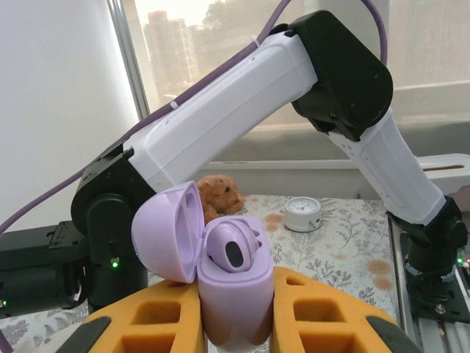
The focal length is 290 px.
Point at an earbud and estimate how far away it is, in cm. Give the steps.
Location: (232, 243)
Opposite edges: (214, 226), (252, 264)
Size in the image = √((252 - 214)² + (264 - 226)²) = 54 px
Actual size ≈ 1.3 cm
Distance from the camera = focal length · actual size / size in the image = 290 · 1.3 / 54 = 7.0 cm
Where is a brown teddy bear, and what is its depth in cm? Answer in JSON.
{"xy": [217, 189], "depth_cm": 74.5}
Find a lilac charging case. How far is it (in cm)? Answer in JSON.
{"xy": [169, 229], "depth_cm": 7.0}
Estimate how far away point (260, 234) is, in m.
0.08
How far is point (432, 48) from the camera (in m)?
0.66
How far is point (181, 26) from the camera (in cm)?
84.6
